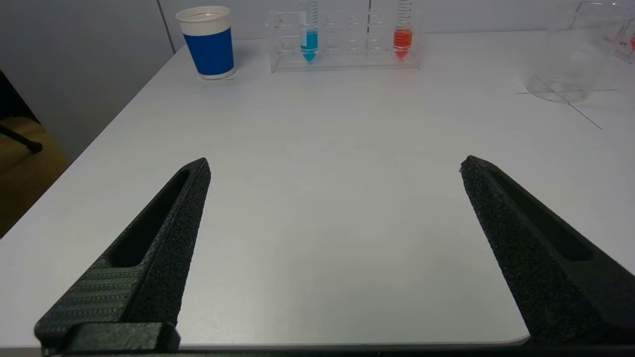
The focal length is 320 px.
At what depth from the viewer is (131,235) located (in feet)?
0.267

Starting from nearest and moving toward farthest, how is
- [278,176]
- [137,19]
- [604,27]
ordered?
[278,176] < [604,27] < [137,19]

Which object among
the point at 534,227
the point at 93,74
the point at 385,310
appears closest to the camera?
the point at 534,227

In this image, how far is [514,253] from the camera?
8.9 centimetres

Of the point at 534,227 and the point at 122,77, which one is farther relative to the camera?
the point at 122,77

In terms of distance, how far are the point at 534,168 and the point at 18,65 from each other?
107.2 cm

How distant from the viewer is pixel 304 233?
27.7 centimetres

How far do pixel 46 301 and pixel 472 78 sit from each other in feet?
1.859

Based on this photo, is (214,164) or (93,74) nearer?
(214,164)

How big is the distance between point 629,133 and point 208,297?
48.5 cm

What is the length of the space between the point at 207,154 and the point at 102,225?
0.409 ft

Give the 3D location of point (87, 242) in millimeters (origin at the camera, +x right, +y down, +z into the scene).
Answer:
(-202, 59, 282)

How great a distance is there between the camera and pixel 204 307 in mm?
231

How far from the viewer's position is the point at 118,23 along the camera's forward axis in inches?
27.05

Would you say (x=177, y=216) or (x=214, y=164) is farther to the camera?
(x=214, y=164)

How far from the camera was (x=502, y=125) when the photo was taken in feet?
1.282

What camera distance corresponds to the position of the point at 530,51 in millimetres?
558

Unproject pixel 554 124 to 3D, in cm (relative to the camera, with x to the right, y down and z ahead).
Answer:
(29.5, -6.3, 38.8)

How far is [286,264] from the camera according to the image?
0.837 feet

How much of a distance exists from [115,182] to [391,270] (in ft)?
0.967

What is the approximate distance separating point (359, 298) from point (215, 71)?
0.419 m

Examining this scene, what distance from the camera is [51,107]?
2.791ft

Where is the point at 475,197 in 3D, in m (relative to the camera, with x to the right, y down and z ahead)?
(0.057, 0.007, 0.112)
